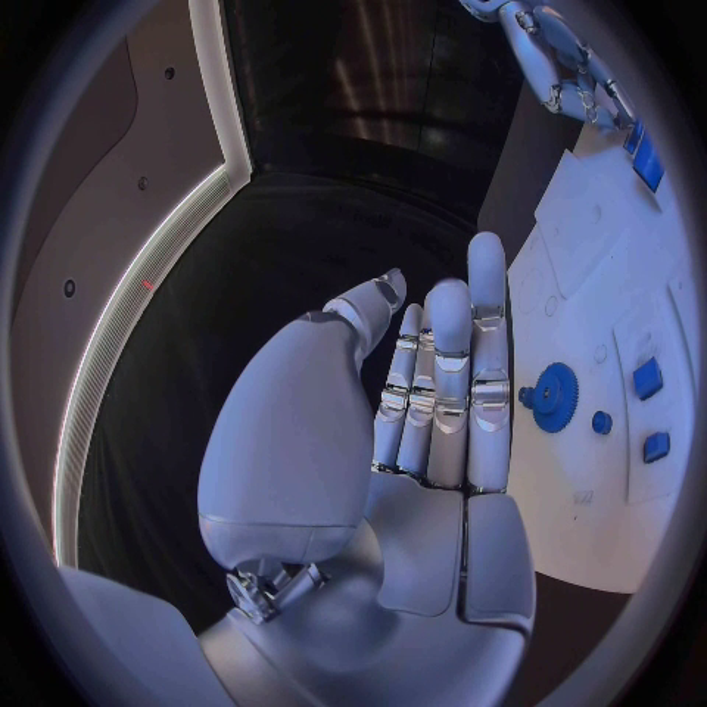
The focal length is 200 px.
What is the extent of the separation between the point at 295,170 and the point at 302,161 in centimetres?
9.6

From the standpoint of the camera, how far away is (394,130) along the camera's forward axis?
797mm

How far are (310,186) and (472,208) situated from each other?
97.6 cm

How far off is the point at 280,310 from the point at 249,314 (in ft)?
0.45

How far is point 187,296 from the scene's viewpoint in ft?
2.62

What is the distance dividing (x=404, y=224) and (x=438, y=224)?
0.20m

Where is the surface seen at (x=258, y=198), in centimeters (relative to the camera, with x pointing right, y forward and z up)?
(-63.7, 107.1, 82.1)

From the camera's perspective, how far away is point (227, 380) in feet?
2.12

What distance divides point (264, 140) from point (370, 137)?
779 millimetres

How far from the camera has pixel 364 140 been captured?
90.0 centimetres

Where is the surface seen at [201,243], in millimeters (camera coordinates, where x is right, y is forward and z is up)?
(-956, 951, 552)

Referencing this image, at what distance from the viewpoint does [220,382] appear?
64.4 centimetres

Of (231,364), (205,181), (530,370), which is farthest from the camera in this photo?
(205,181)

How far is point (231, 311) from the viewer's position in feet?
2.47

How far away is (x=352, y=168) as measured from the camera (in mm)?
1060

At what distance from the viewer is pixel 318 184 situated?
1082 millimetres

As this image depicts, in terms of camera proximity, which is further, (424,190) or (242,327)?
(424,190)

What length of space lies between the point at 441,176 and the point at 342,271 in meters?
0.74

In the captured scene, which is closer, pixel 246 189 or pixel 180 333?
pixel 180 333

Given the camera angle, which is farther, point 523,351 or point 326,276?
point 326,276

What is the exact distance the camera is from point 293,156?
108.7 centimetres

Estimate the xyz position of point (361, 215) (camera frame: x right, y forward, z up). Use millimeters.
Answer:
(26, 949, 579)

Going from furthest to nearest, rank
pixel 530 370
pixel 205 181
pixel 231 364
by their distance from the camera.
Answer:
1. pixel 205 181
2. pixel 231 364
3. pixel 530 370
